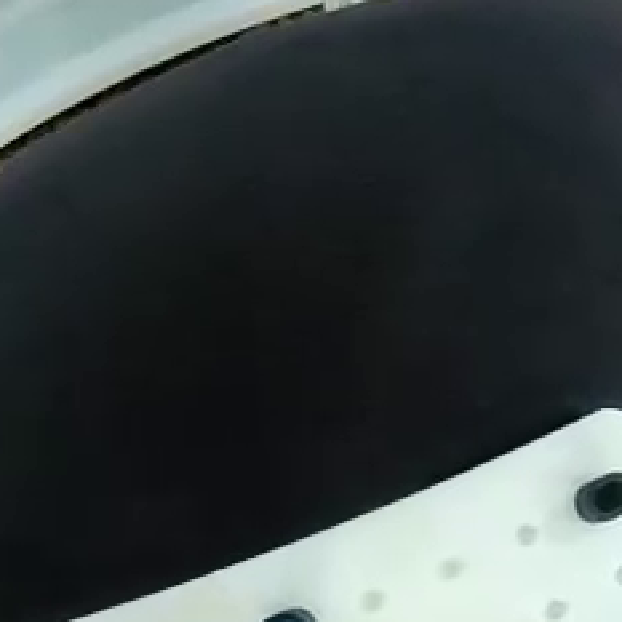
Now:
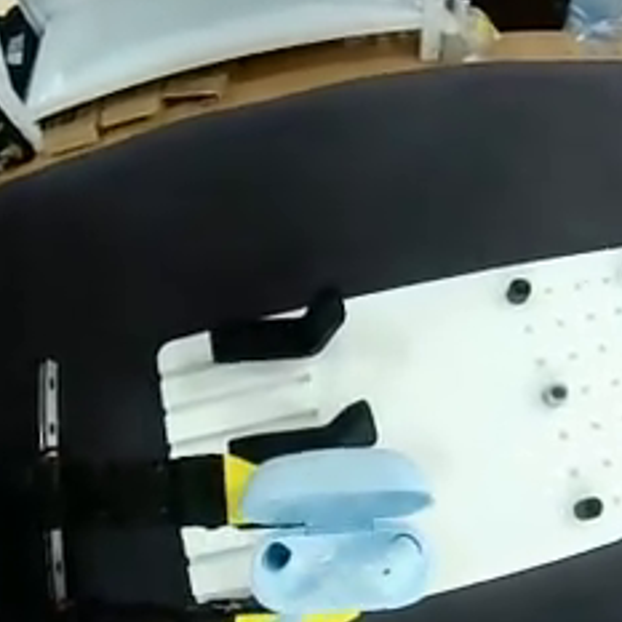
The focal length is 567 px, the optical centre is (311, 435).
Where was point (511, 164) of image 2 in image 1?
[297, 244]
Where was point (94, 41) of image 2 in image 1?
out of view
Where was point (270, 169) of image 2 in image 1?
out of view
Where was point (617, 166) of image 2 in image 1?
[549, 185]
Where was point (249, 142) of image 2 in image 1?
out of view
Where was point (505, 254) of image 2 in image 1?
[276, 500]
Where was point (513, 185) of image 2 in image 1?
[300, 300]
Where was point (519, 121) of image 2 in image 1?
[322, 133]
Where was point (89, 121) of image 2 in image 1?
out of view
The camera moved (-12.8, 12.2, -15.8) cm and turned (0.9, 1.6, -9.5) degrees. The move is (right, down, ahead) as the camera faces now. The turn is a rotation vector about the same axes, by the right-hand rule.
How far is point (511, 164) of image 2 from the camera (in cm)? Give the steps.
Same point in image 1: (297, 244)
Lens distortion: too large to triangulate
Depth ~ 31.9 cm
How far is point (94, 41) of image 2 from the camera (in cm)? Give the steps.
Same point in image 1: out of view, so can't triangulate
Depth ~ 126.8 cm
